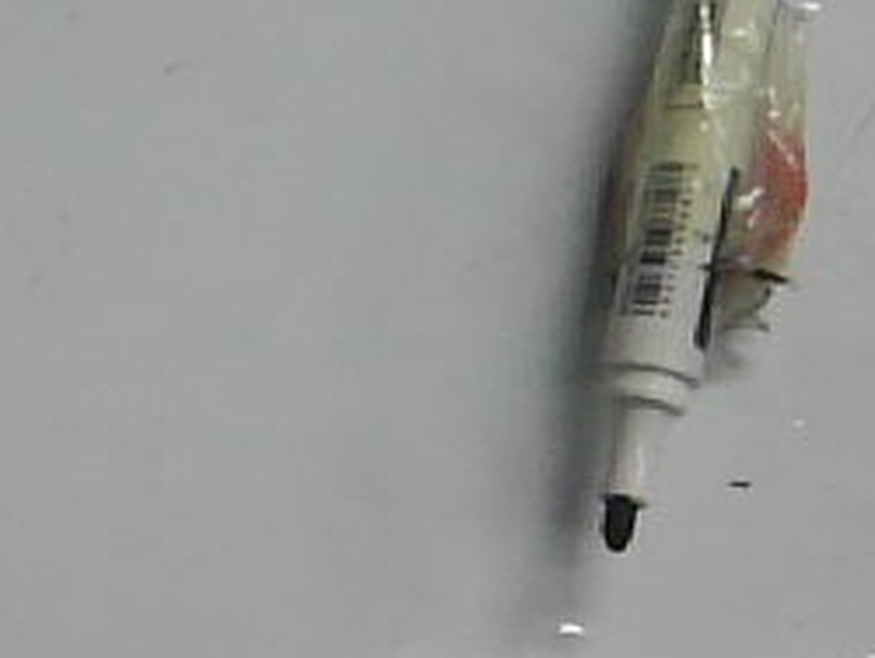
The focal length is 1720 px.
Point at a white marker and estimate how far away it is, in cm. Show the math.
Pixel: (701, 117)
Endpoints: (641, 114), (756, 142)
Apparent span = sqrt((756 - 641)^2 + (142 - 114)^2) = 118 px
Actual span ≈ 1.7 cm
Depth = focal length * actual span / apparent span = 1720 * 1.7 / 118 = 24.8 cm
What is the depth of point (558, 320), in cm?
27.3
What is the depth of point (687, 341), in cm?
24.9
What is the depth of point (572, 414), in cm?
27.1
